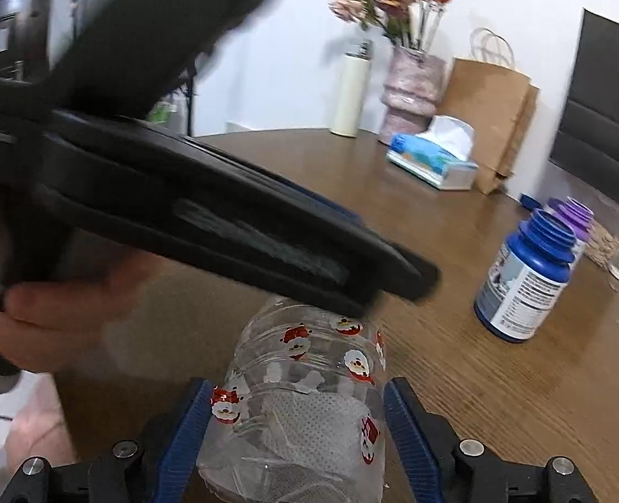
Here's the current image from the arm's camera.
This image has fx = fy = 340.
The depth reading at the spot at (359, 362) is 4.5 inches.
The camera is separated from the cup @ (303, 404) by 3.8 inches.
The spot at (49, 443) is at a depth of 4.3 inches.
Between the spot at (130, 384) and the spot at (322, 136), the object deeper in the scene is the spot at (322, 136).
